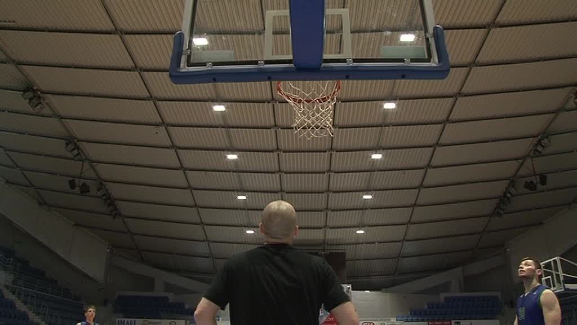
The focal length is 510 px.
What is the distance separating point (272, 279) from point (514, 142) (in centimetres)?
2004

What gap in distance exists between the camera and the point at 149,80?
1698 centimetres

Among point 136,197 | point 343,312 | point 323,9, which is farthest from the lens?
point 136,197

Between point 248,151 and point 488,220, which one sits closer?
point 248,151

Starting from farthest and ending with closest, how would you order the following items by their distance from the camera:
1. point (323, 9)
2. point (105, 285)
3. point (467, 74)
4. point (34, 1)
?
point (105, 285) → point (467, 74) → point (34, 1) → point (323, 9)

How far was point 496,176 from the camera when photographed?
2272cm

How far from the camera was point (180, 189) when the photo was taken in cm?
2377

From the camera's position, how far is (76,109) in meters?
18.6

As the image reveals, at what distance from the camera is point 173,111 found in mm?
18547

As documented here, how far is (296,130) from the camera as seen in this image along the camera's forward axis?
61.9ft

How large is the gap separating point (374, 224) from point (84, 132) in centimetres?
1496

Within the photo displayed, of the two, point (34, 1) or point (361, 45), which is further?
point (34, 1)

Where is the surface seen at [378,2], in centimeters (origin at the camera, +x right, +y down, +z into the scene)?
(228, -402, 1273)

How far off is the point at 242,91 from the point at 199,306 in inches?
599

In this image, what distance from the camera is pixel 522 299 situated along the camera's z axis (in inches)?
231

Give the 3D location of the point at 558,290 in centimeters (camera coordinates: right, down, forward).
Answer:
(836, 397, 1567)

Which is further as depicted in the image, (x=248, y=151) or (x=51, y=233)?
(x=51, y=233)

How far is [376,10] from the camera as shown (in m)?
13.0

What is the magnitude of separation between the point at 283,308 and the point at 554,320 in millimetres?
4198

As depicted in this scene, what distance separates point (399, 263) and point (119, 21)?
22679mm

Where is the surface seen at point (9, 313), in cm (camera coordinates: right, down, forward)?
(-1139, 615, 2062)

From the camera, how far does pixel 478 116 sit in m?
18.7

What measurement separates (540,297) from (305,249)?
24.2 m
